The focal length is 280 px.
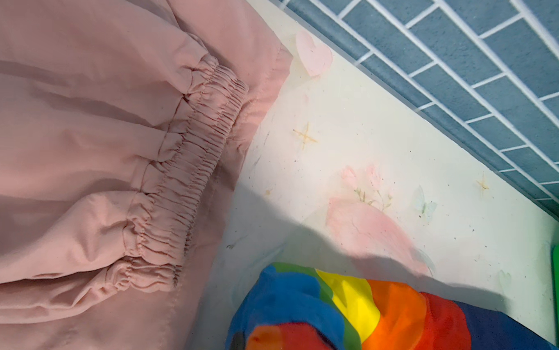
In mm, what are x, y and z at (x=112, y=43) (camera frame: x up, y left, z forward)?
(77, 106, 164)

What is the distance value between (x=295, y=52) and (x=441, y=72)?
195mm

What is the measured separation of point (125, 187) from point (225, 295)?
11.9 cm

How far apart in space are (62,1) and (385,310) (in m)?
0.322

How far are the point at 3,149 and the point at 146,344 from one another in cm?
14.4

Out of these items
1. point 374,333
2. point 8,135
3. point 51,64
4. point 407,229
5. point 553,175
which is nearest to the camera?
point 8,135

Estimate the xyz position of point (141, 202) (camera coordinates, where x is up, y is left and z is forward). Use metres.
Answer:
(-0.016, 0.088, 0.166)

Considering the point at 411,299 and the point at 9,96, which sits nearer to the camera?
the point at 9,96

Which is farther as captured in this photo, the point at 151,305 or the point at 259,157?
the point at 259,157

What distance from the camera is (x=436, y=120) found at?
17.73 inches

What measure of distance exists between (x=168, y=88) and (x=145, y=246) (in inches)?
3.86

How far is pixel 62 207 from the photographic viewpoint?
0.523ft

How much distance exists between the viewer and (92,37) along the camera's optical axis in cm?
16.3

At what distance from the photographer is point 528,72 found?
341 mm

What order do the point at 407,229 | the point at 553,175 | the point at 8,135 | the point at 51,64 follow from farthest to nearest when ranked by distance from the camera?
the point at 553,175 > the point at 407,229 > the point at 51,64 > the point at 8,135

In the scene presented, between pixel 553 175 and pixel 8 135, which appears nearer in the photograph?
pixel 8 135

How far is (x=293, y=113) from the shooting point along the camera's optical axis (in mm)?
300

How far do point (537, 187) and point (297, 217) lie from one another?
49.6 cm

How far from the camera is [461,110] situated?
41.6 centimetres

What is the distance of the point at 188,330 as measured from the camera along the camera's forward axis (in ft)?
0.648

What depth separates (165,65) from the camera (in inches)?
6.77

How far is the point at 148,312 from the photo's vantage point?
0.606 feet

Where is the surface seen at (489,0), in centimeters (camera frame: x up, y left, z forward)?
(15.4, -19.7, 28.4)
